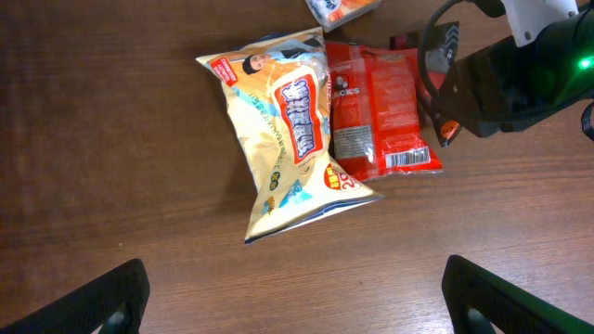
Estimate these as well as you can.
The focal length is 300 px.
- finger-to-red snack packet at x=380, y=147 gap: 0.228 m
- the snack bag at x=273, y=73 left or right of hand: left
- gripper line to the snack bag at x=273, y=73, vertical (wrist cam): up: 0.027 m
- fingertips to the snack bag at x=273, y=73 along approach axis: 0.224 m
